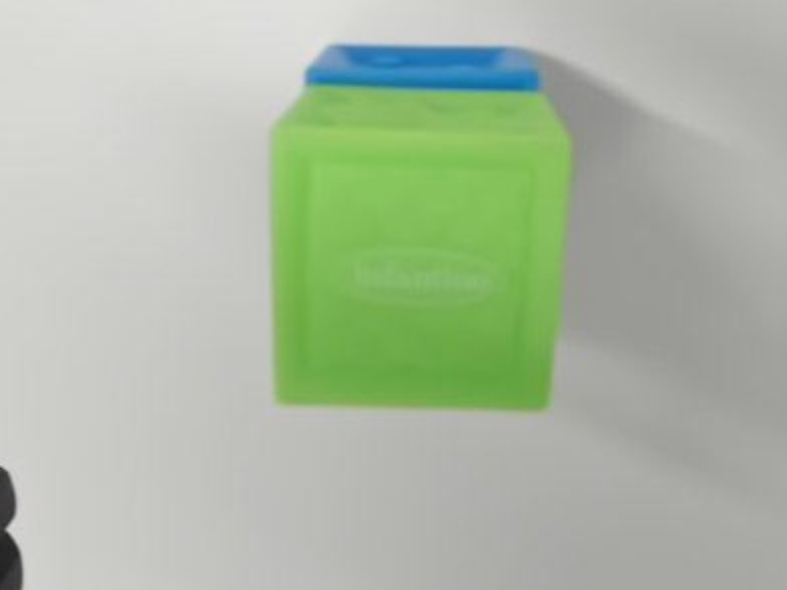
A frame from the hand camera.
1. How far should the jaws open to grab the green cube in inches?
2.1 in.
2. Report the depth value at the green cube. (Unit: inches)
7.2 in.
